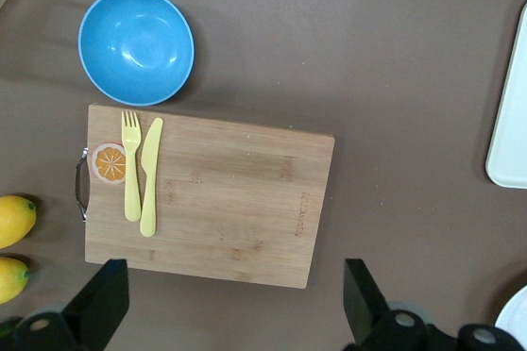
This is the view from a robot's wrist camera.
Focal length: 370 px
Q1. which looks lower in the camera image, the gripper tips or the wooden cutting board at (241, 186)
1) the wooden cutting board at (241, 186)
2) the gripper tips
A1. 2

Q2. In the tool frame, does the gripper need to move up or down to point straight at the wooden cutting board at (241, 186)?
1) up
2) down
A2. 2

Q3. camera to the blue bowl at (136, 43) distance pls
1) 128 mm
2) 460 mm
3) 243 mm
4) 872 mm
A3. 2

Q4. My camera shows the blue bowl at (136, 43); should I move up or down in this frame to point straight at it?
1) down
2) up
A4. 2

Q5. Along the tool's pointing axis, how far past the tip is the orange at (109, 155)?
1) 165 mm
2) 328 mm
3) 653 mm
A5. 2

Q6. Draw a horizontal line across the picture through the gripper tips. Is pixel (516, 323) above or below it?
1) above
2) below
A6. 2

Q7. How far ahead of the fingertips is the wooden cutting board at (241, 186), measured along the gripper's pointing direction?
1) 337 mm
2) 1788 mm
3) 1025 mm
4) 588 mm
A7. 1

